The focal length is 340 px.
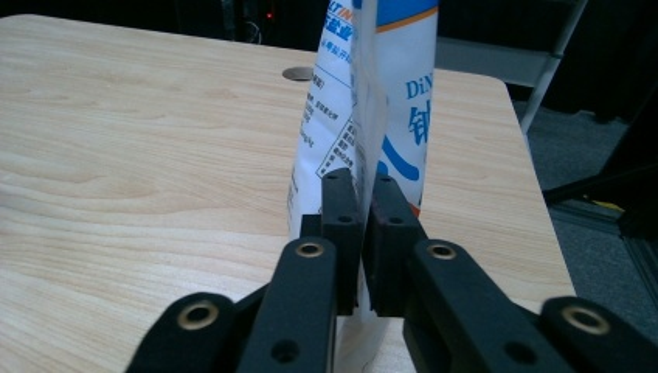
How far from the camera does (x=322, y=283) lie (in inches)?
2.45

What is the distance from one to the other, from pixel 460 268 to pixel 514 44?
64.10 inches

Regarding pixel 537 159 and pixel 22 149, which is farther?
pixel 537 159

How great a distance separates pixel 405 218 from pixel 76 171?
27.4cm

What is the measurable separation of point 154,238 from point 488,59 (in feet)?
5.102

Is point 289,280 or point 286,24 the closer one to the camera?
point 289,280

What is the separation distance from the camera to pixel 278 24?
1765mm

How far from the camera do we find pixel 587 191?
1.078m

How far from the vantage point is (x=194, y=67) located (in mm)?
424

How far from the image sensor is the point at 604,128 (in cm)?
165.0

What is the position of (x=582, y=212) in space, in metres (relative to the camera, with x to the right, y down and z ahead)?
(0.896, 0.091, 1.180)

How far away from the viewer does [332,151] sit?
0.125 m

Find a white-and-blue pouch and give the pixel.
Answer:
(373, 94)

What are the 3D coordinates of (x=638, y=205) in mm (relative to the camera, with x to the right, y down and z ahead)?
(997, 63, 1077)

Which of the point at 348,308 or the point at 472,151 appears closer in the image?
the point at 348,308

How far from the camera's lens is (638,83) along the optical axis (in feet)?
4.865

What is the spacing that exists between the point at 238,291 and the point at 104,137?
0.210 meters

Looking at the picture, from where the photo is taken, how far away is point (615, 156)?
1.106 metres
